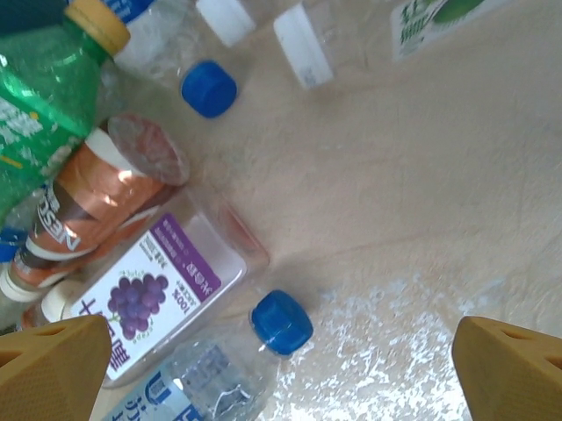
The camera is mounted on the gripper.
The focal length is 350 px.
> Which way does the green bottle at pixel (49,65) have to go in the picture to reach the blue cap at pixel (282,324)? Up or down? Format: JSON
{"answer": "down"}
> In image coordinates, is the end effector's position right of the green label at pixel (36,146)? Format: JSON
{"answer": true}
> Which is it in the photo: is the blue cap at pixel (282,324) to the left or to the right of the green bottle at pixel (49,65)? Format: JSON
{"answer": "right"}
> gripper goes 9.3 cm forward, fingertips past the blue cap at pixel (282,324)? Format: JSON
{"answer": true}
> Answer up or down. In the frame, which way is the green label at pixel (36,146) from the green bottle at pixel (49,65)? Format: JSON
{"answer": "down"}
